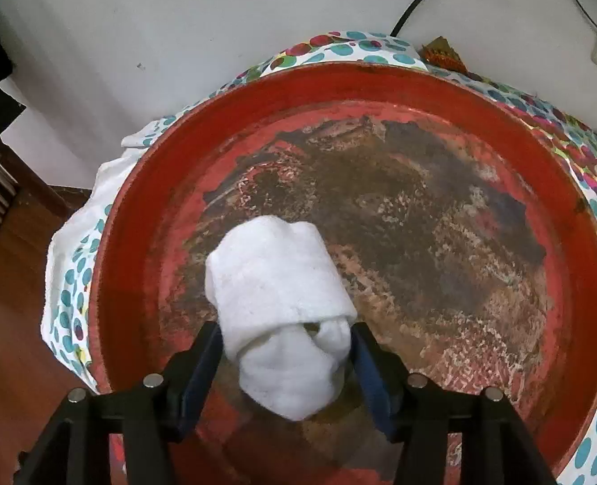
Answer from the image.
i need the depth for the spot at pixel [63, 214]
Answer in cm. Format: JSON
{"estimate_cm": 68.5}
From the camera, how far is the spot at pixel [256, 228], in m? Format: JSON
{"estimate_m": 0.110}
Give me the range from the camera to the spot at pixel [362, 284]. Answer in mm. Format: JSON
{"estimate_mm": 145}
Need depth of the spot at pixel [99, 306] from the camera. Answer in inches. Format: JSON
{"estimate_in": 4.4}
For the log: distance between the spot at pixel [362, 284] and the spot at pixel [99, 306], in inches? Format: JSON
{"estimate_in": 5.5}
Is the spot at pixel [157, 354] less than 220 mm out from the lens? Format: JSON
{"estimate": true}
